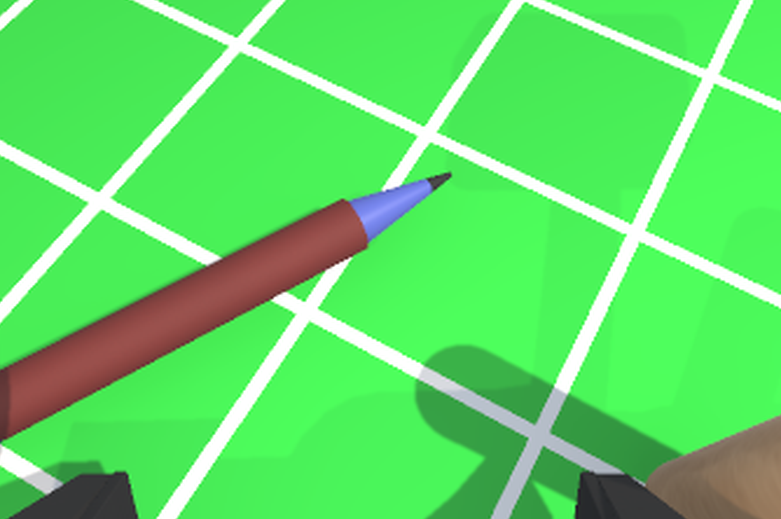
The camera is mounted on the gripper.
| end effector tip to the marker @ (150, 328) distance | 5 centimetres. |
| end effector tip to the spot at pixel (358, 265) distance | 6 centimetres. |
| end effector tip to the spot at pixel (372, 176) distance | 8 centimetres. |
